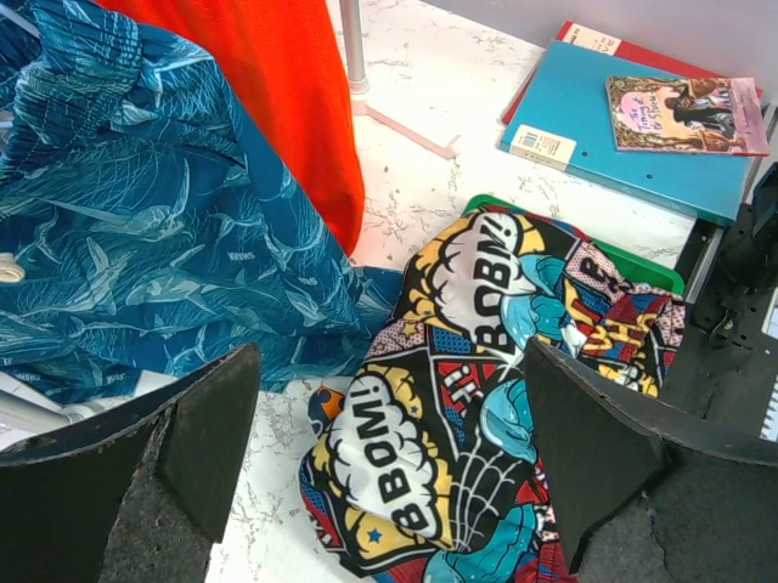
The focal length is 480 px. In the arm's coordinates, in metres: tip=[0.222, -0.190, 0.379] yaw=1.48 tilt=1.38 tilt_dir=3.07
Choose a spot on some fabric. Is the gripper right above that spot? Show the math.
Fabric: pixel (422, 480)
Where the gripper would land: (411, 471)
Gap right in the picture ~ 0.009 m
Gap up in the picture ~ -0.006 m
Picture right, in the arm's axes = (cos(yaw), sin(yaw)) = (cos(1.48), sin(1.48)) = (0.091, 0.996)
Picture up, in the arm's axes = (-sin(yaw), cos(yaw)) = (-0.996, 0.091)
Move = gap right * picture right + gap up * picture up = 0.009 * (0.091, 0.996) + (-0.006) * (-0.996, 0.091) = (0.007, 0.008) m
New position = tip + move = (0.222, -0.190) + (0.007, 0.008) = (0.229, -0.182) m
Distance to move = sqrt(0.007**2 + 0.008**2) = 0.011 m
Lined up (within 0.02 m)? 0.011 < 0.02, so yes
